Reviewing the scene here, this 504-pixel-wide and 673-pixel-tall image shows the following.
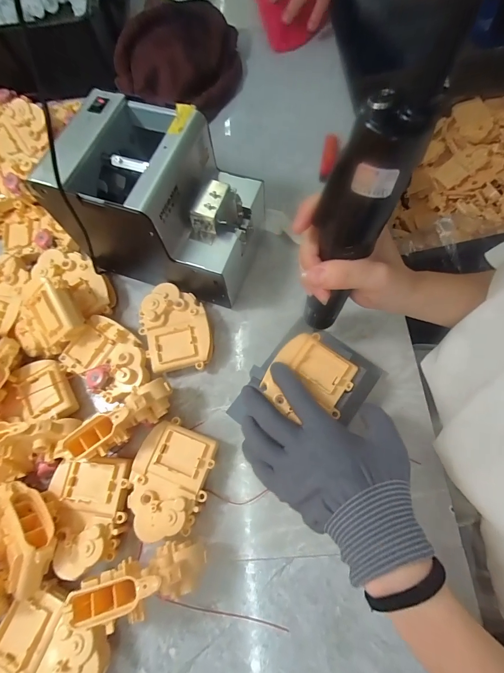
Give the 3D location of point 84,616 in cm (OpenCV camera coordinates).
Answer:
(-12.5, 20.9, 23.6)

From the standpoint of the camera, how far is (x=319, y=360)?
294 millimetres

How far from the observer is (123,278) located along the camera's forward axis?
406mm

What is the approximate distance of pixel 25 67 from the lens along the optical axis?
0.490 metres

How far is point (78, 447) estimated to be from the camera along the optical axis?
28.2cm

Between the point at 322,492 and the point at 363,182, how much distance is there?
20.5 centimetres

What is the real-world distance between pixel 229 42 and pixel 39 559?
722 millimetres

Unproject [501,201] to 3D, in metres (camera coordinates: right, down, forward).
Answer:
(0.478, -0.259, 0.605)

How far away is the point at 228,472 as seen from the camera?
321mm

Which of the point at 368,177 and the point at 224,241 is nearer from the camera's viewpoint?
the point at 368,177

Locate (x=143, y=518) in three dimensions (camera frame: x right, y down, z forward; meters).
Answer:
(-0.095, 0.160, 0.277)

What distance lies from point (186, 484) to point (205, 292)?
0.201 meters

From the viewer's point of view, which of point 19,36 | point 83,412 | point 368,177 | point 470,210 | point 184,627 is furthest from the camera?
point 470,210

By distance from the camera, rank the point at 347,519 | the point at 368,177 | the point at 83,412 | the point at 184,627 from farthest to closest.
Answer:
the point at 83,412 > the point at 184,627 > the point at 347,519 > the point at 368,177

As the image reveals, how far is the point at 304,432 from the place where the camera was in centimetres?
25.2

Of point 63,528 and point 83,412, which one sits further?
point 83,412

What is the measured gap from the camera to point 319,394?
284mm

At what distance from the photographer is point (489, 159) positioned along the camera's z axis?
2.139 ft

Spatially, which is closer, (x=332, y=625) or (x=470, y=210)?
(x=332, y=625)

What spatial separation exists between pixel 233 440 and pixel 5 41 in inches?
25.45

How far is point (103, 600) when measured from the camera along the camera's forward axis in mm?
242

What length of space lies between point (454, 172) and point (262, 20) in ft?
1.556

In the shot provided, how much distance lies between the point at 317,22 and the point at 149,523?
739 mm
